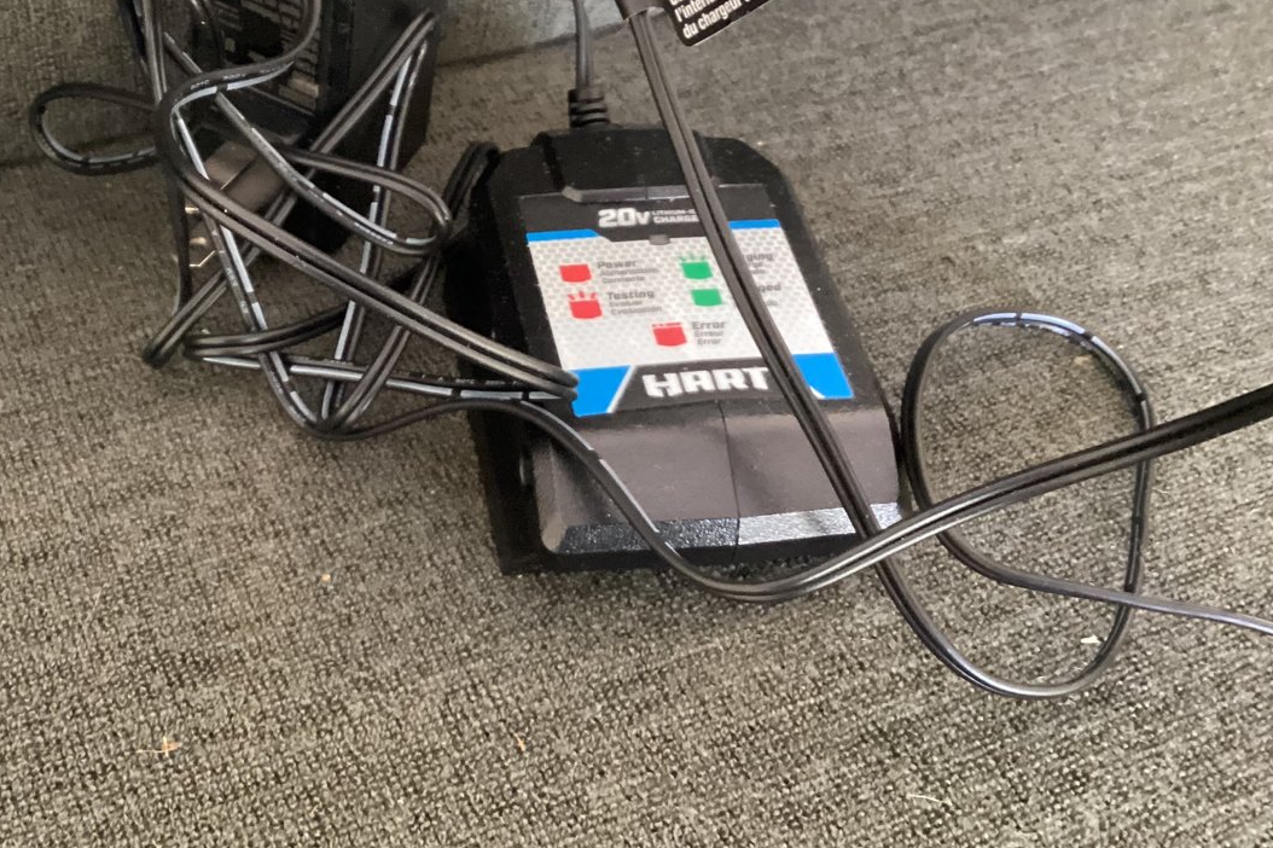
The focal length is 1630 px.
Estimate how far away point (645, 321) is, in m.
0.28
